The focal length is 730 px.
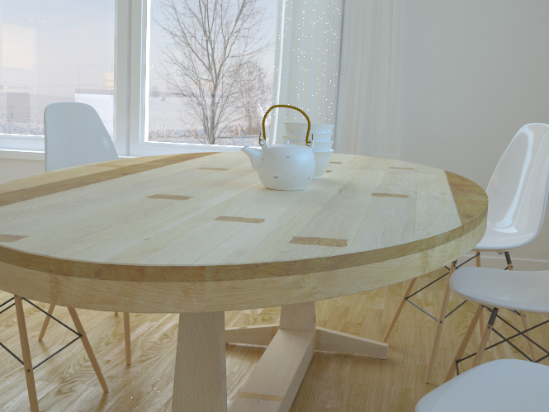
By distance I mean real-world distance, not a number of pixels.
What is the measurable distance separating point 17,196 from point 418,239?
0.85 m

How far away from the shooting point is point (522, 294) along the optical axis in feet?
6.49

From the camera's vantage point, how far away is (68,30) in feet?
15.3

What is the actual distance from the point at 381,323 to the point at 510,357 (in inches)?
23.4

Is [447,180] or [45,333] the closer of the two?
[447,180]

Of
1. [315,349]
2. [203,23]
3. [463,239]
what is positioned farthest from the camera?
[203,23]

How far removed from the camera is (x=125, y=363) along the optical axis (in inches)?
104

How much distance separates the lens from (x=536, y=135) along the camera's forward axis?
2.71m

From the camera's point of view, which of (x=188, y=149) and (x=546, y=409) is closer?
(x=546, y=409)

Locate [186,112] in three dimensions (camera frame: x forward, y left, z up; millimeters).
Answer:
(4572, 543, 582)

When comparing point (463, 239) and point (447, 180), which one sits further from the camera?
point (447, 180)

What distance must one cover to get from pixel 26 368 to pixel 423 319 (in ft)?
5.92

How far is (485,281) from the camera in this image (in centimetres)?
206

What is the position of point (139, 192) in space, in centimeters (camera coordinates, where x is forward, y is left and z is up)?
(168, 31, 3)

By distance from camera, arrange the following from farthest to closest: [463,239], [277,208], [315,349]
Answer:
1. [315,349]
2. [277,208]
3. [463,239]

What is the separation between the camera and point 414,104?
13.8 feet

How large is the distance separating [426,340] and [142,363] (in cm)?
113

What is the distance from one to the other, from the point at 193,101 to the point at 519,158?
2.34 metres

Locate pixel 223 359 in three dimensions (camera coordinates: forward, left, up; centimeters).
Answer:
(149, 10, -31)

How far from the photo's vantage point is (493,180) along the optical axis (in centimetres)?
287

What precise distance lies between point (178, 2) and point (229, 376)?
2.71m

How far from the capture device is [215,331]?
1.47 m

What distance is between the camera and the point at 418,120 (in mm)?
4204
